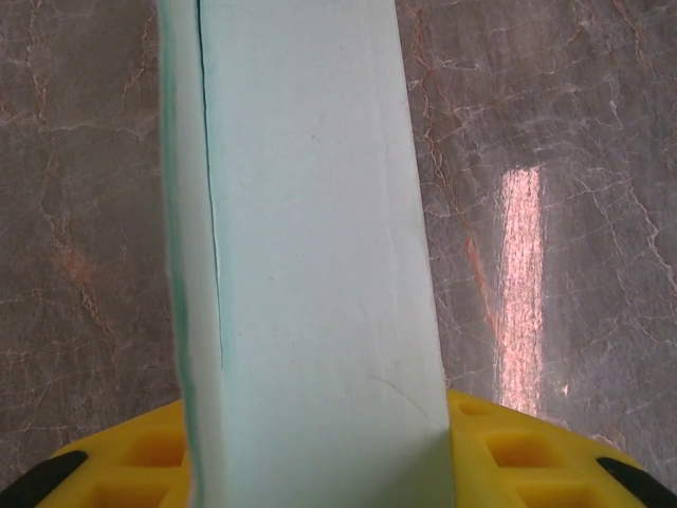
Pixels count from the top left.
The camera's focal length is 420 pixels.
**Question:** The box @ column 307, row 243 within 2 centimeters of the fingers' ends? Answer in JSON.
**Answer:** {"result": false}

